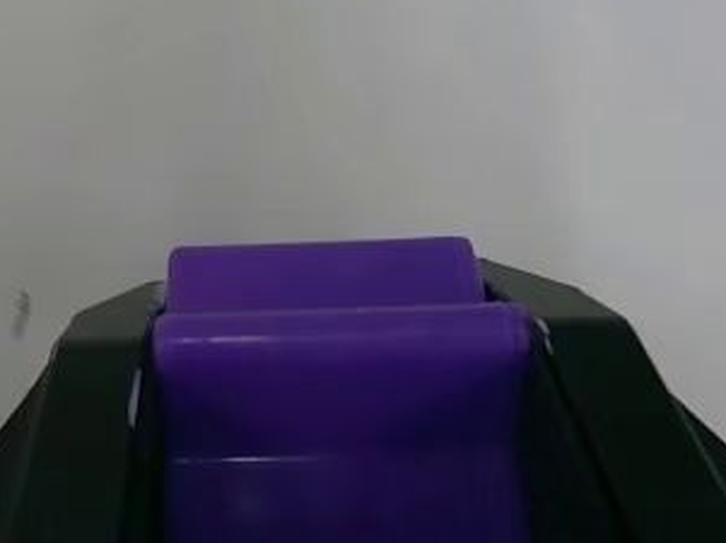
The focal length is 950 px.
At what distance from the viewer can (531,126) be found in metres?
0.130

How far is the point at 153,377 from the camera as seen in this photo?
7.4 centimetres

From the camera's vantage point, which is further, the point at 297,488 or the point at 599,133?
the point at 599,133

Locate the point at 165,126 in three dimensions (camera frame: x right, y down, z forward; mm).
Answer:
(-27, -20, 125)

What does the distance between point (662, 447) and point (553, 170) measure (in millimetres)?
66

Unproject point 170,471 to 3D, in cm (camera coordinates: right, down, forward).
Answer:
(-1.6, 1.6, 7.6)

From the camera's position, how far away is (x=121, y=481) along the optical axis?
6.1cm

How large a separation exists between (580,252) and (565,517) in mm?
58

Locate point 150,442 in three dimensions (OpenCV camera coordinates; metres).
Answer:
(-0.016, 0.013, 0.071)

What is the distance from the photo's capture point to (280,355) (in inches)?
2.90

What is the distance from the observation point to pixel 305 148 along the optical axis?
0.412 feet

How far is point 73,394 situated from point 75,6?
84 millimetres

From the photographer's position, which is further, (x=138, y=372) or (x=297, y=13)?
(x=297, y=13)

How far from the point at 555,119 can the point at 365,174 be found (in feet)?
0.090

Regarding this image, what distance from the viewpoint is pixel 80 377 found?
6.8cm

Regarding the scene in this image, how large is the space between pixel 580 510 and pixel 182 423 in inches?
1.20

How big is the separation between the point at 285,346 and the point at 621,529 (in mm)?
27

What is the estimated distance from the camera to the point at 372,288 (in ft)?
0.268

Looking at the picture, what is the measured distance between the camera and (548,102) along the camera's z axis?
132 mm

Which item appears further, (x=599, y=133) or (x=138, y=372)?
(x=599, y=133)

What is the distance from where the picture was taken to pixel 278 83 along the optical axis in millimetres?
130
